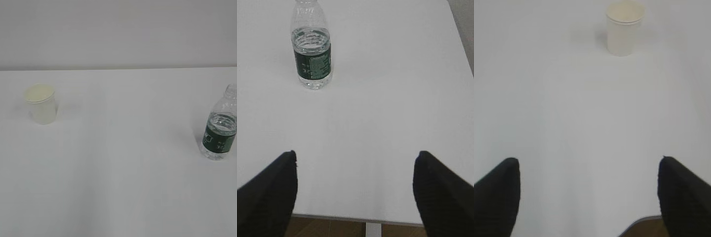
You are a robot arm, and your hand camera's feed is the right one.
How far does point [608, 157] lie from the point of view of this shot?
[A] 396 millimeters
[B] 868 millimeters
A

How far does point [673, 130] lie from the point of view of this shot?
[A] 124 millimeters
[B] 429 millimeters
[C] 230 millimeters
B

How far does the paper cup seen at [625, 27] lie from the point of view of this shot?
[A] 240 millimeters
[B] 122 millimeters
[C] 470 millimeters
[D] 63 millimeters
C

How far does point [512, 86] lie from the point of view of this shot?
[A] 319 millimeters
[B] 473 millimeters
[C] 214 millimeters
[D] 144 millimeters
B

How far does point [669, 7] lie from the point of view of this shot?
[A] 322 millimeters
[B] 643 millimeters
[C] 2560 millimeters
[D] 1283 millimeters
B

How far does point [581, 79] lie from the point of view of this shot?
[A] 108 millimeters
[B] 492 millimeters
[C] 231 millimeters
B

